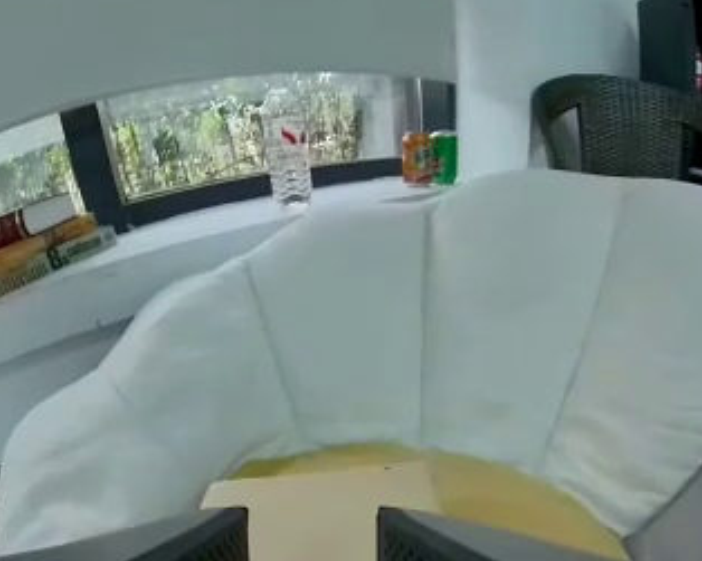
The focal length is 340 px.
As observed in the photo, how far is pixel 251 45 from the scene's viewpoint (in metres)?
0.592

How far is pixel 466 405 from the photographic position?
32.5 centimetres

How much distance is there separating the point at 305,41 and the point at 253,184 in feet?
1.076

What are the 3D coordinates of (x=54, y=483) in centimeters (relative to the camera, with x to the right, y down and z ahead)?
(-24.0, 15.7, 18.0)

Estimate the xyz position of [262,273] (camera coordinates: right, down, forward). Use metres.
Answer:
(-0.108, -0.010, 0.409)

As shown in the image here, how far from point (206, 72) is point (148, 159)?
0.918 ft

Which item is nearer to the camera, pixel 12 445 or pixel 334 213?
pixel 12 445

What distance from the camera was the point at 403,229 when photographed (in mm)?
440

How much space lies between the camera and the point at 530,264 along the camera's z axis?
0.356 m

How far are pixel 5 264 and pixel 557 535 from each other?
0.718 metres

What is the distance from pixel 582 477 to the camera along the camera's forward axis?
0.247m

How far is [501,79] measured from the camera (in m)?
0.786

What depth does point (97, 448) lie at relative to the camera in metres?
0.212

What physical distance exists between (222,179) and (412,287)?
1.849 ft

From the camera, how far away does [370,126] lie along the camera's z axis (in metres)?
1.102

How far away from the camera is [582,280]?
12.81 inches

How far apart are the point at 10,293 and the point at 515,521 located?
0.672 m

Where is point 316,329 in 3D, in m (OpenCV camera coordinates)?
(-0.039, 0.055, 0.377)

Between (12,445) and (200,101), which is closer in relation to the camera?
(12,445)

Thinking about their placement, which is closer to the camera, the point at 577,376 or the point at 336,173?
the point at 577,376

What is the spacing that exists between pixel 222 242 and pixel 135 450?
1.067 ft

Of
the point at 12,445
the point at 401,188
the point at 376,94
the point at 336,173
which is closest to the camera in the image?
the point at 12,445

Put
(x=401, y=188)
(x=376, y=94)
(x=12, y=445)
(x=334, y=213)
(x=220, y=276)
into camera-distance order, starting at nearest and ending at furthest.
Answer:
(x=12, y=445) < (x=220, y=276) < (x=334, y=213) < (x=401, y=188) < (x=376, y=94)
